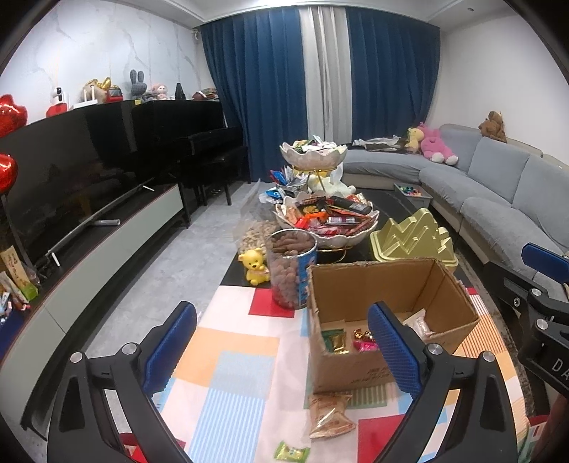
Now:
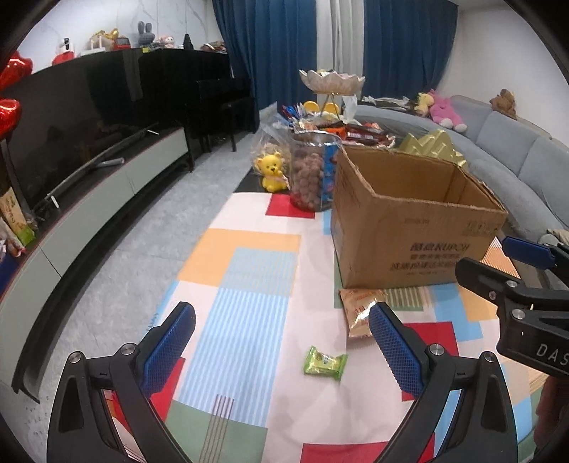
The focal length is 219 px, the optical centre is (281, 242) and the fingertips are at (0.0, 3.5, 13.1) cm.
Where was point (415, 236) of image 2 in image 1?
[370, 366]
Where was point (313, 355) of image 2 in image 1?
[282, 448]
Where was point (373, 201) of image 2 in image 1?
[323, 359]
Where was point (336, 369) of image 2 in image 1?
[300, 458]
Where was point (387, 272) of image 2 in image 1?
[350, 383]
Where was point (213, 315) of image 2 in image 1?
[205, 413]
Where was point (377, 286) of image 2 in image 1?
[343, 389]
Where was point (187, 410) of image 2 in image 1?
out of view
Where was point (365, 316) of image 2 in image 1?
[323, 424]
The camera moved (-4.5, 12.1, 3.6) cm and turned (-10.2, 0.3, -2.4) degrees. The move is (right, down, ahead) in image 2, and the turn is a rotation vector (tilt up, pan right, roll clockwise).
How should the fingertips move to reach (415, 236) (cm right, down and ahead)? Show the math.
Same point in image 1: (370, 366)
Lens distortion: too large to triangulate
Depth by eye ≈ 20.9 cm
Right of the camera ≈ 14.7 cm
Down from the camera ≈ -0.6 cm
From the fingertips = (right, down, depth) - fingertips = (14.7, -0.6, 20.9) - (0.0, 3.5, 13.1) = (14.7, -4.1, 7.8) cm
If I closed now, would that point be between the fingertips? no
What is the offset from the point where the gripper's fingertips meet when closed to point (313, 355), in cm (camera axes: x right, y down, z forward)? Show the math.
Same point in image 1: (282, 448)
Lens distortion: too large to triangulate
Depth by eye ≈ 21.4 cm
Right of the camera ≈ 3.4 cm
Down from the camera ≈ 12.3 cm
From the fingertips = (right, down, depth) - fingertips = (3.4, 12.3, 21.4) - (0.0, 3.5, 13.1) = (3.4, 8.8, 8.3) cm
If I closed now, would that point be between the fingertips? no
